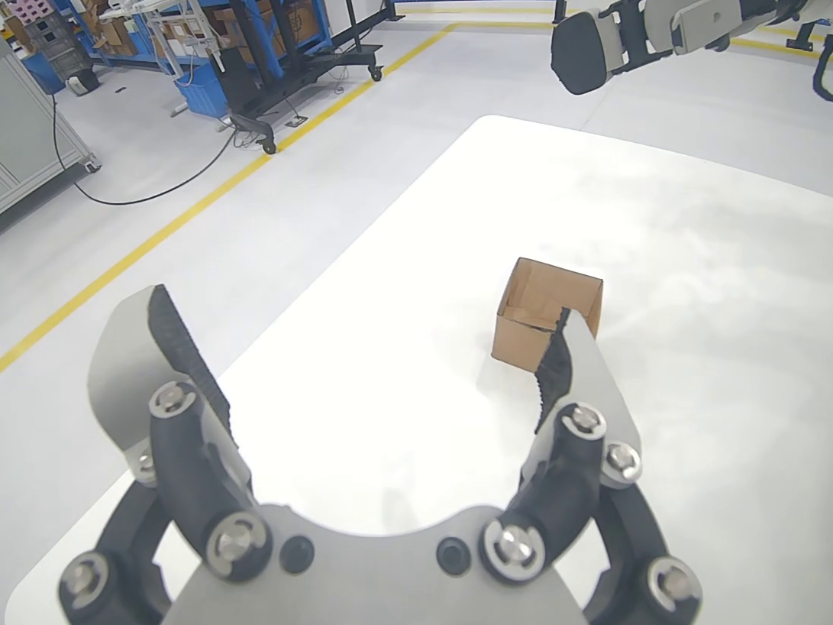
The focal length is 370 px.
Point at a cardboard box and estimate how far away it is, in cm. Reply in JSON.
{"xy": [539, 289], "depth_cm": 37.1}
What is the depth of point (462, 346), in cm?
42.3
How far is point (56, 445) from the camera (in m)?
1.19
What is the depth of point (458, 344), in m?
0.43
